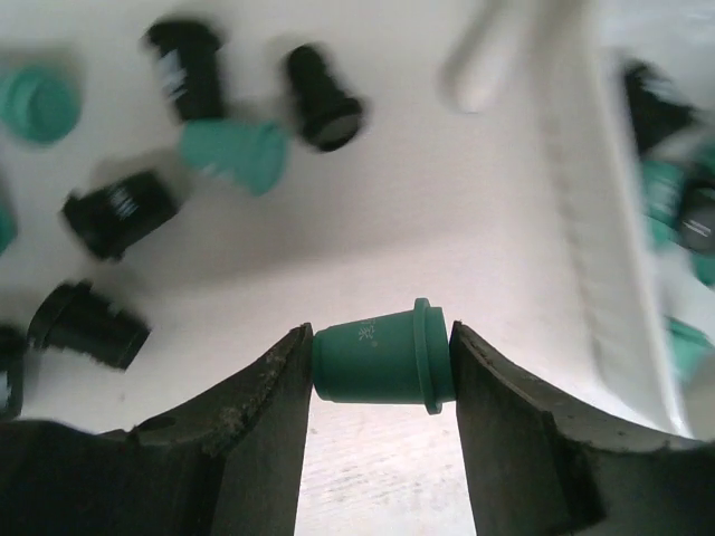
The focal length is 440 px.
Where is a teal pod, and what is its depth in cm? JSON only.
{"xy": [244, 153], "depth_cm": 19.3}
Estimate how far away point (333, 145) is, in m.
0.216
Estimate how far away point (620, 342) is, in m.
0.213
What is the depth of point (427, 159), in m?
0.231
